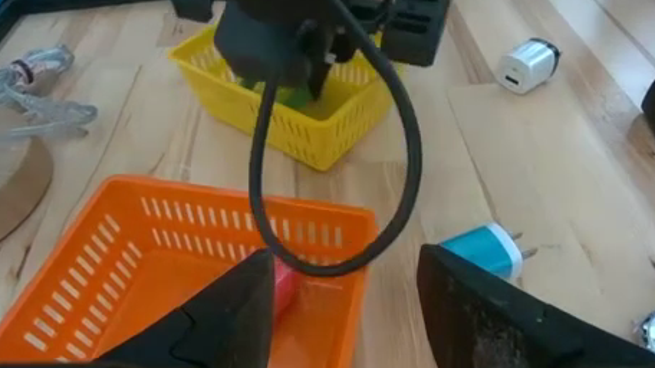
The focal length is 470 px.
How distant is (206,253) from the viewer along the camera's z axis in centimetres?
27.4

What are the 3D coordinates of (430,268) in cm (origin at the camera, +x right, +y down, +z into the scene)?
(2.1, 1.8, 9.8)

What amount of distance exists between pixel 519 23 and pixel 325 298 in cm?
33.7

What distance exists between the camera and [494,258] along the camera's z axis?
9.46 inches

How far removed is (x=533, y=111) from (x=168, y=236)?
0.911 feet

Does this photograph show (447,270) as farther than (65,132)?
No

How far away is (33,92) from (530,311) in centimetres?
46.4

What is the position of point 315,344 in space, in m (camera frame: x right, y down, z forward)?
(-0.007, 0.083, 0.241)

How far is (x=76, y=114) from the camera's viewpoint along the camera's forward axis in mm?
371

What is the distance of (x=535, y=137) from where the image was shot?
1.112 ft

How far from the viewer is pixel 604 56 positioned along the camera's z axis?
15.69 inches

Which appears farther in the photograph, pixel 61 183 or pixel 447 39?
pixel 447 39

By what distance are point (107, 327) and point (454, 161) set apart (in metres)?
0.242

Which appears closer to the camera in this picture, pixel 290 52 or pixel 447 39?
pixel 290 52

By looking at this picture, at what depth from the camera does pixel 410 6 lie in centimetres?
28.1

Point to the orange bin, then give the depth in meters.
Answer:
[164,252], 0.280 meters

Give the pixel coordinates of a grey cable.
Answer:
(6, 86)

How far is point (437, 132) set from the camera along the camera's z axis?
0.348m

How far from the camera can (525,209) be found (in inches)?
11.61
